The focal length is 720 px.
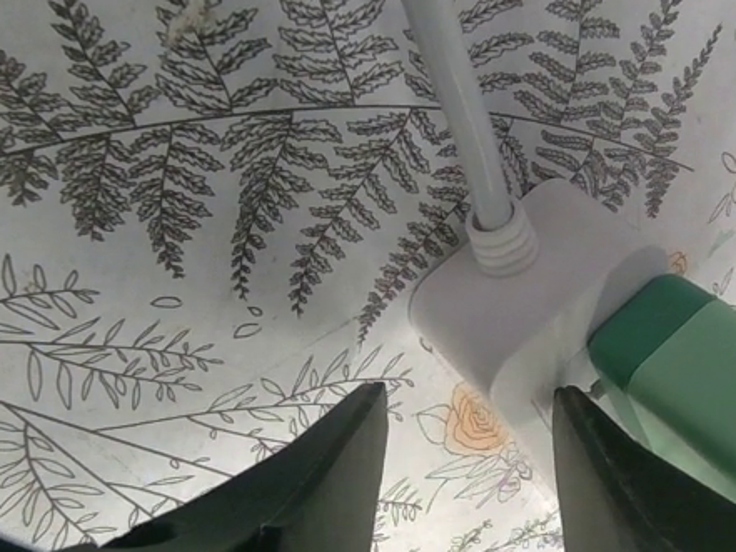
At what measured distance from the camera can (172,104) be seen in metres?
0.116

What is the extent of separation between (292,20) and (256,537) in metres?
0.079

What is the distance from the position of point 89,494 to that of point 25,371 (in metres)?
0.032

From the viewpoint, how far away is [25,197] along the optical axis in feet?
0.371

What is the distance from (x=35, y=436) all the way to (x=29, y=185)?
1.83 inches

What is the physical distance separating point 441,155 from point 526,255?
0.085ft

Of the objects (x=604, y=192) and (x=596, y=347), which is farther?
(x=604, y=192)

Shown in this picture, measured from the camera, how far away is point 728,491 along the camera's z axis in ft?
0.376

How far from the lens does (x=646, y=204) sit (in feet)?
0.585

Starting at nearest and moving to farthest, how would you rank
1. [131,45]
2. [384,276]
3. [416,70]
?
[131,45] → [416,70] → [384,276]

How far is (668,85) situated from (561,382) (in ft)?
0.248

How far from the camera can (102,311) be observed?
12.7 centimetres

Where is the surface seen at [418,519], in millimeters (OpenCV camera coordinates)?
(14, 69, 200)

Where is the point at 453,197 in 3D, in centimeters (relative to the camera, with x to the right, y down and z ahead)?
(1.8, -1.6, 14.9)

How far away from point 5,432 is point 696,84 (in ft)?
0.529

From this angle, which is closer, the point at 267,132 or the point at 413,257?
the point at 267,132

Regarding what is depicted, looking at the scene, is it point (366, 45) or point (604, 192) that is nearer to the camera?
point (366, 45)

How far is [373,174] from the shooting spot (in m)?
0.137

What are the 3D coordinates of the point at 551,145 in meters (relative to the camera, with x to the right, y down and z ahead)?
(0.040, -0.028, 0.154)

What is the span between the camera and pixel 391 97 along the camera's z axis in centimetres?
13.1

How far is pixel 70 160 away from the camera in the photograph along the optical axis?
4.46 inches

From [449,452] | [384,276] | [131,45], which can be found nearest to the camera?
[131,45]

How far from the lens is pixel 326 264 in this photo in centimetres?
14.2
